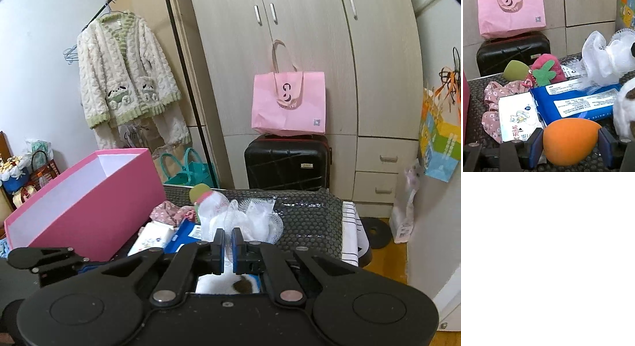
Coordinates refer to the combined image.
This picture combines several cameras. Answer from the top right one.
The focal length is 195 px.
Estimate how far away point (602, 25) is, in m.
1.18
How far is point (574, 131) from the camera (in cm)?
13.3
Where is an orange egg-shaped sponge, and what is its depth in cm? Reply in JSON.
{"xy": [570, 141], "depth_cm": 13.2}
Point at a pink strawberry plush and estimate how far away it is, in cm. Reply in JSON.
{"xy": [546, 71], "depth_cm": 27.7}
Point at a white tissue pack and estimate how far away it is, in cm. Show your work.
Position in the image: (518, 119)
Endpoints: (499, 122), (537, 113)
Size in the image = √((537 - 499)² + (122 - 113)²) = 39 px
Actual size ≈ 4.5 cm
Depth = focal length × actual size / size in the image = 195 × 4.5 / 39 = 22.5 cm
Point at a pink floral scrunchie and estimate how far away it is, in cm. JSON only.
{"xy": [494, 109], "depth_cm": 23.7}
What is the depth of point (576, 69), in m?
0.35
